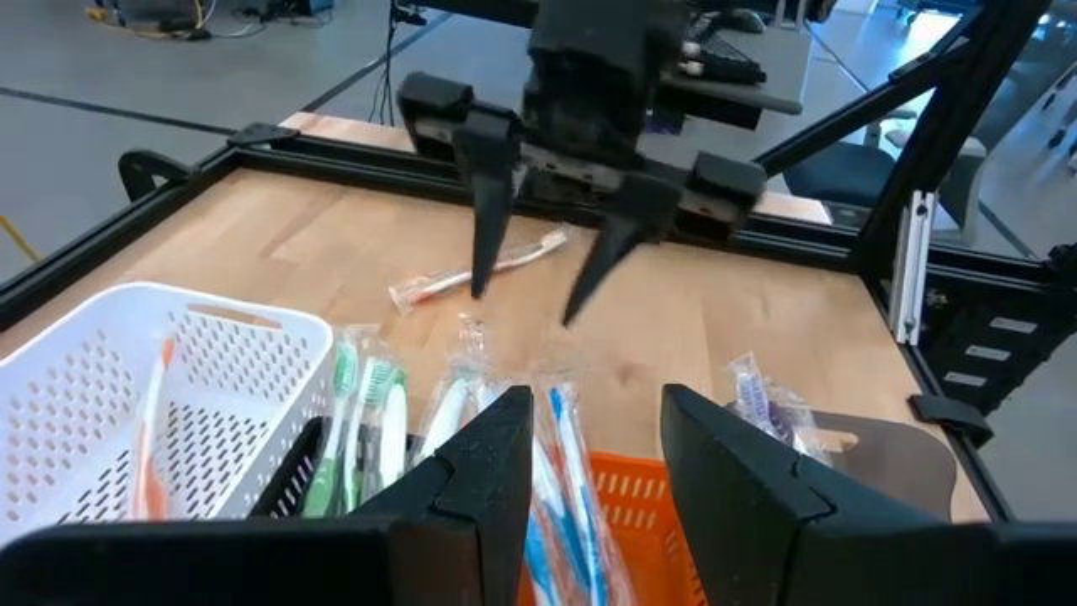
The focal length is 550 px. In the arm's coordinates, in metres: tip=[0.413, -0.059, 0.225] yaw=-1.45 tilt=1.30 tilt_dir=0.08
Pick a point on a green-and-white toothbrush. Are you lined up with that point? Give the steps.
Green-and-white toothbrush: pixel (323, 489)
Spot straight below the gripper: below the picture
Error right in the picture: about -0.101 m
Error up in the picture: about 0.097 m
Picture right, in the arm's axes = (cos(yaw), sin(yaw)) = (cos(-1.45), sin(-1.45)) = (0.121, -0.993)
Picture up, in the arm's axes = (-sin(yaw), cos(yaw)) = (0.993, 0.121)
Move = error right * picture right + error up * picture up = -0.101 * (0.121, -0.993) + 0.097 * (0.993, 0.121) = (0.084, 0.112) m
Goal = tip + move = (0.413, -0.059) + (0.084, 0.112) = (0.497, 0.053) m
Length of the move = sqrt(0.084^2 + 0.112^2) = 0.140 m
Lined up (within 0.02 m)? 0.140 >= 0.02, so no
